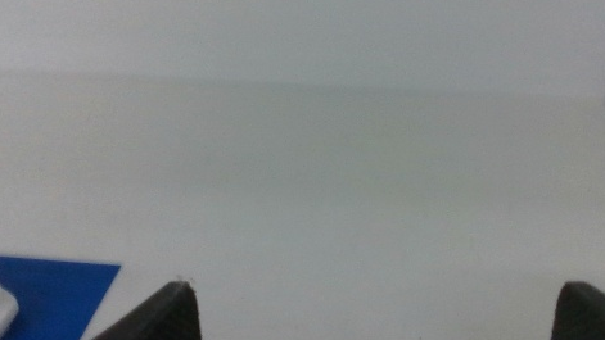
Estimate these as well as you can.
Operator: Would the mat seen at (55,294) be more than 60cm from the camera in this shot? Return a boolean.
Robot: false
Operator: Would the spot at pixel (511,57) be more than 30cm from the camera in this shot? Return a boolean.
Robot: true
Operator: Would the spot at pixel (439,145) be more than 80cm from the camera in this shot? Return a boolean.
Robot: false
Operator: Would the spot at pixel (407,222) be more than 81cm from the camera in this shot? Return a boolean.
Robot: false
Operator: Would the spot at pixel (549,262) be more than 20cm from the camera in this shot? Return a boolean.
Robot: true
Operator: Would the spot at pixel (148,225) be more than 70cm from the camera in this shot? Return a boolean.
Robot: false
